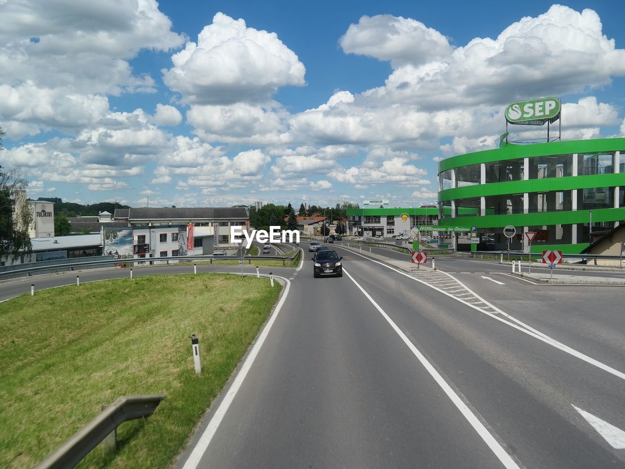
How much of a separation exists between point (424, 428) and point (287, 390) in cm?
252

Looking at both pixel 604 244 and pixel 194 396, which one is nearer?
pixel 194 396

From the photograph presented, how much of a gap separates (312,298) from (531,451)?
15.3 metres

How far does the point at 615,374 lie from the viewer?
27.0 feet

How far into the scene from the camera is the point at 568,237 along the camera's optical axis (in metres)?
58.3

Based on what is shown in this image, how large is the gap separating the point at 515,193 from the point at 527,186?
2.03m

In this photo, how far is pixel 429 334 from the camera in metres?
12.0

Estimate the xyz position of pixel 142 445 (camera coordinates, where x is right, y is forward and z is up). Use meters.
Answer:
(-2.02, 5.53, -2.50)

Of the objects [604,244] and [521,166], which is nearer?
[604,244]

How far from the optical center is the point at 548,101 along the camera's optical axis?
58.5 meters

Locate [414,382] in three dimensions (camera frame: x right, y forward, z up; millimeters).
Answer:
(1726, 7834, -2510)

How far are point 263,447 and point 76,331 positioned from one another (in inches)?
765

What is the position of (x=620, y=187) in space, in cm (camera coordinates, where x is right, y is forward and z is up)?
(3752, 5591, 568)

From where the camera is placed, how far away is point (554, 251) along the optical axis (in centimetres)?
2485

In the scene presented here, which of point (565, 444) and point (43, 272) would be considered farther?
point (43, 272)

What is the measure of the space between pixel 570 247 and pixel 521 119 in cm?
1787

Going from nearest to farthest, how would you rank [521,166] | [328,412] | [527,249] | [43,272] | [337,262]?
[328,412], [337,262], [43,272], [527,249], [521,166]

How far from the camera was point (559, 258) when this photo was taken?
25.1 m

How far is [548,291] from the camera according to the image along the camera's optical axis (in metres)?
20.9

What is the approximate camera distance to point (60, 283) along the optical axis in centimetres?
3460

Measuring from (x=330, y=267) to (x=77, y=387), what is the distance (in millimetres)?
21422

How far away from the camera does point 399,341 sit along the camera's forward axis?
439 inches

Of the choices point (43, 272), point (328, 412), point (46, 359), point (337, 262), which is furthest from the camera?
point (43, 272)
